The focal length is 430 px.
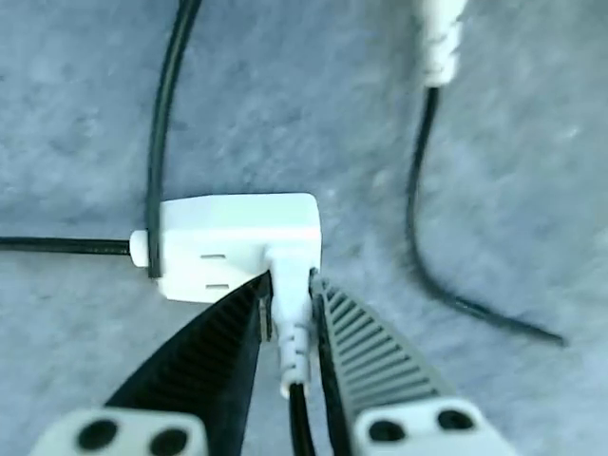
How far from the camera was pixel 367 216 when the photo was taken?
133 millimetres

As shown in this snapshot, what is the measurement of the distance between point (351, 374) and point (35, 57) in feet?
0.373

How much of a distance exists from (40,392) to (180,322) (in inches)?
2.67

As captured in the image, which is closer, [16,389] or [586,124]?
[586,124]

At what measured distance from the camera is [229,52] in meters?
0.113

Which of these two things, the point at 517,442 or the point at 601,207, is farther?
the point at 517,442

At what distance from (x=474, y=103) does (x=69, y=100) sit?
0.111 m

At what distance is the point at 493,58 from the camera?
0.374 feet

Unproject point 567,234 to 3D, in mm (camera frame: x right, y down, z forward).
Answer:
(83, 2, 135)

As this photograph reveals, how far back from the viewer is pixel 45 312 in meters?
0.149

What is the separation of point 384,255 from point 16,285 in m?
0.123

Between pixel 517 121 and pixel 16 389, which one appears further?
pixel 16 389

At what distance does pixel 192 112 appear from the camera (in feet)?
0.394

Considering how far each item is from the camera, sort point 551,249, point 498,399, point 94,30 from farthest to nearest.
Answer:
point 498,399
point 551,249
point 94,30

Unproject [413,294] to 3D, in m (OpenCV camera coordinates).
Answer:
(0.037, 0.022, 0.145)

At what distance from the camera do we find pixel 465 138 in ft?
0.402

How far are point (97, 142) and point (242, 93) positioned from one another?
0.045 meters

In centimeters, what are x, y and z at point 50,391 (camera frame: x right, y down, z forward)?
(-9.7, 6.3, 16.6)

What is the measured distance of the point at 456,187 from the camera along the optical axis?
0.422 ft

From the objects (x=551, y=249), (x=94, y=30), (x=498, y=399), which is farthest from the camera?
(x=498, y=399)

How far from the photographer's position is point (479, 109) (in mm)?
119

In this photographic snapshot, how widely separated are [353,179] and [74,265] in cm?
9.5

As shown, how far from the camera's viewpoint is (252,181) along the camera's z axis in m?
0.129
